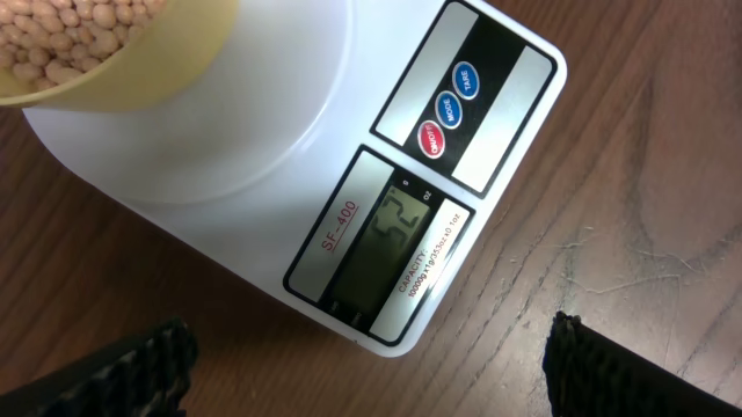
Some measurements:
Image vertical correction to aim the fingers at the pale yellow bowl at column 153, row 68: Up
